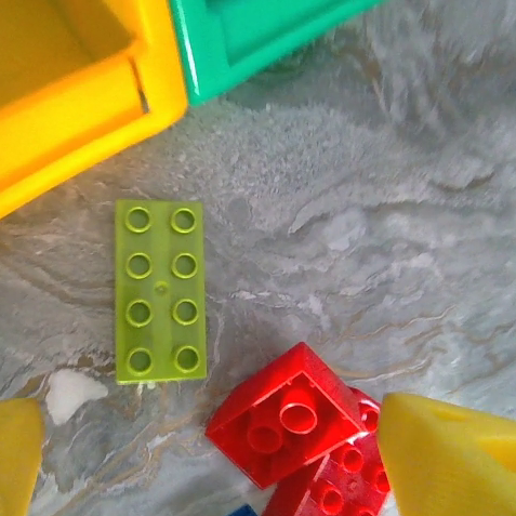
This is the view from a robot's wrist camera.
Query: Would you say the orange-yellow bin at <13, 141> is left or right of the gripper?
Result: Should be left.
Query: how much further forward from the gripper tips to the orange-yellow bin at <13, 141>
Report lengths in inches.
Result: Close to 2.1 inches.
